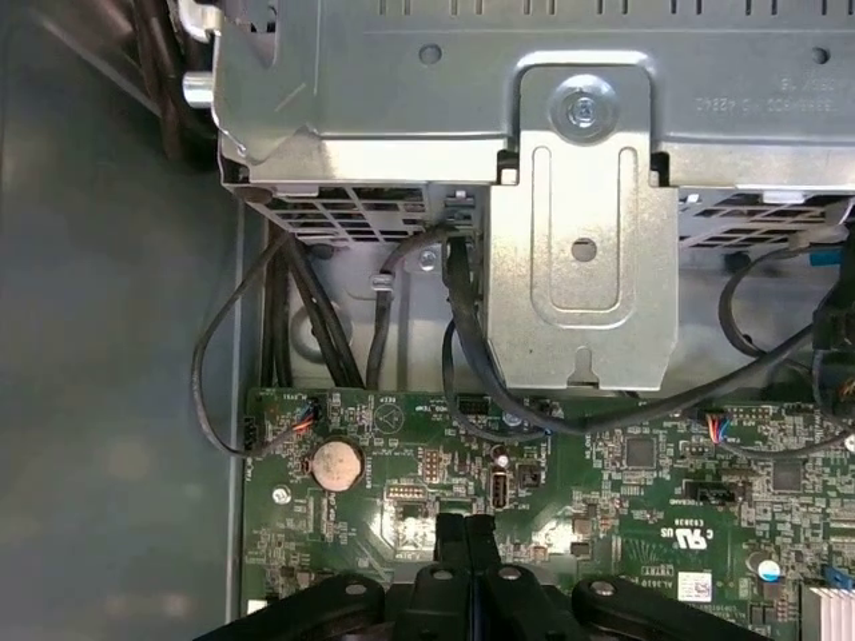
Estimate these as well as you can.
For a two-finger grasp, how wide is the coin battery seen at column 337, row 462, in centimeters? roughly 2.1 cm
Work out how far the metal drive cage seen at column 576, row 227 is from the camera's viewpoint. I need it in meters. Roughly 0.136 m from the viewpoint.
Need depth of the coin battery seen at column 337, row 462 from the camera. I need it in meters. Around 0.213 m.
